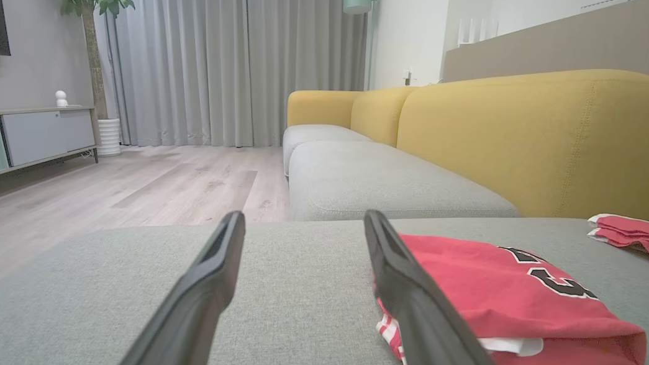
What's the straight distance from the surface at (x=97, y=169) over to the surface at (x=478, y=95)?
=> 2.69 m
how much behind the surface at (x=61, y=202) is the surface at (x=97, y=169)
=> 0.73 m
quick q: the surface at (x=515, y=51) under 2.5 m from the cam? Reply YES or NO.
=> YES
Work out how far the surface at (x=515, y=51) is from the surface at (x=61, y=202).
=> 2.42 m
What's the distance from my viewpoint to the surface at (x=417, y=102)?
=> 1.55 m
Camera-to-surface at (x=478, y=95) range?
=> 1.07 m
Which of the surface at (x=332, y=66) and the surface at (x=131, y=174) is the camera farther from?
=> the surface at (x=332, y=66)
